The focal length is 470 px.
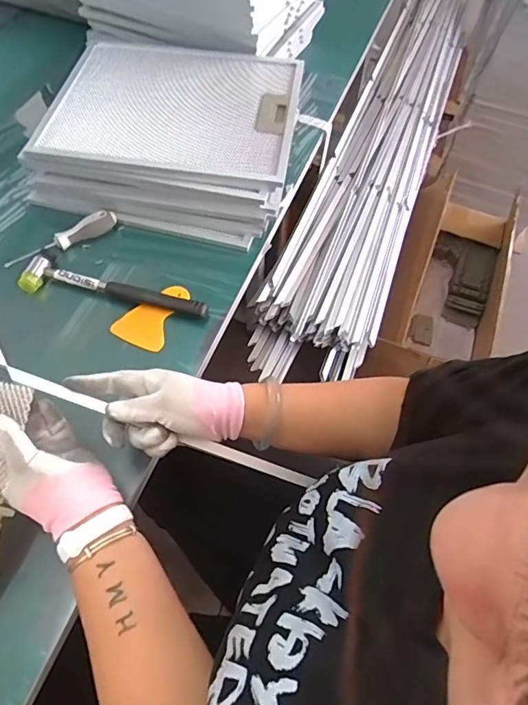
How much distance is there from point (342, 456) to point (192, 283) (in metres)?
0.425

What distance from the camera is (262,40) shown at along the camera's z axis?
85.8 centimetres

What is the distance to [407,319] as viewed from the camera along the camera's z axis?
1.100 metres

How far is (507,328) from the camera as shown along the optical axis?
6.553 feet

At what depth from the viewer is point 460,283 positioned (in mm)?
1157

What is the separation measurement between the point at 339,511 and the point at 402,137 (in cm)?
87.2

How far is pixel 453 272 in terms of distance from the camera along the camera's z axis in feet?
3.905

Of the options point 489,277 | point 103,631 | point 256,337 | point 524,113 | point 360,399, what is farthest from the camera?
point 524,113

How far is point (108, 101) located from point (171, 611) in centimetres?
64.4

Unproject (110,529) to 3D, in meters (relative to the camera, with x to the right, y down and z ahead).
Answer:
(-0.134, 0.154, 0.414)

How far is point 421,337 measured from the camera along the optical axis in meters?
1.099

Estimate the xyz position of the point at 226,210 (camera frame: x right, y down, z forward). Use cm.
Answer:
(-5.1, -19.3, 64.5)

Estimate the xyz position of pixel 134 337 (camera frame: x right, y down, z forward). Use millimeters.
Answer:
(-161, -19, 589)

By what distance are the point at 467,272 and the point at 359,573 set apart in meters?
1.010

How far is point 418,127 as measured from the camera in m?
1.051

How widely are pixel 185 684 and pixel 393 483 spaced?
23.2 centimetres

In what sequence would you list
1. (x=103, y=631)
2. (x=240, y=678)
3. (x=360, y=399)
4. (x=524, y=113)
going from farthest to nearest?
(x=524, y=113) > (x=360, y=399) > (x=103, y=631) > (x=240, y=678)

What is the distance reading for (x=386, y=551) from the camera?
12.27 inches

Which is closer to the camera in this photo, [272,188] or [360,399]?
[360,399]

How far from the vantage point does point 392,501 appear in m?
0.323

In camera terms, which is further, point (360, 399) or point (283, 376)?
point (283, 376)

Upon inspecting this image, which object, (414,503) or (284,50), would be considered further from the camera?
(284,50)

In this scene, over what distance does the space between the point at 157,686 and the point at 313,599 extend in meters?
0.157
